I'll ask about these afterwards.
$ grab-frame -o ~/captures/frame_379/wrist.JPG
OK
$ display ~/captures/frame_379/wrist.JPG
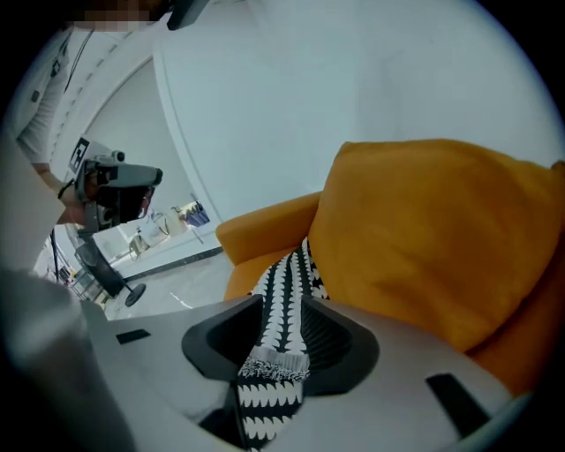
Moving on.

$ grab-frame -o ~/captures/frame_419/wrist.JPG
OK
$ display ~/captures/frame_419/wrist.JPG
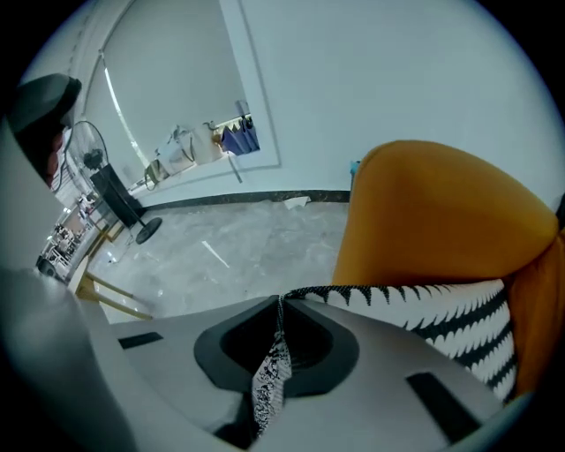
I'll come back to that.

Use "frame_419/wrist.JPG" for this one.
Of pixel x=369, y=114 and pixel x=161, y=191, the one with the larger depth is pixel x=161, y=191.
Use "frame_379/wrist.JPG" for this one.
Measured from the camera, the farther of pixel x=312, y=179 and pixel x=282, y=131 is pixel x=312, y=179.
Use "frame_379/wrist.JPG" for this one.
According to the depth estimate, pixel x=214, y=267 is 1.267m from the camera.
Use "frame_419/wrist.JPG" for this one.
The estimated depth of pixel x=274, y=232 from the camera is 0.803m.
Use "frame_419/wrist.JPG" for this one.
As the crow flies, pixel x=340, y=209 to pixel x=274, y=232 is 0.454m.
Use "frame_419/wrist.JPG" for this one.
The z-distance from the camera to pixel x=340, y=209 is 0.838m.
